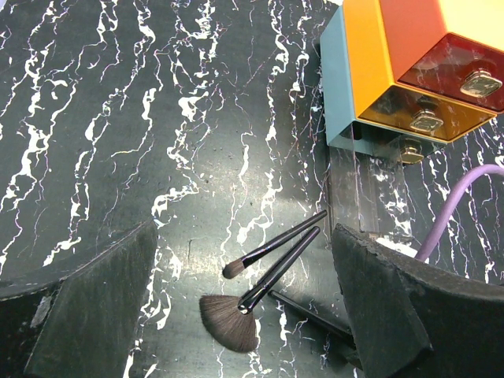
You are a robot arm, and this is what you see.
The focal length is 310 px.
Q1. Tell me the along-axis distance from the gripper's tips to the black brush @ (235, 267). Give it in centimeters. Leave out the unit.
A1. 8.2

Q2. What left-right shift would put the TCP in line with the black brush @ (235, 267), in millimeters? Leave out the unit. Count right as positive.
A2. -12

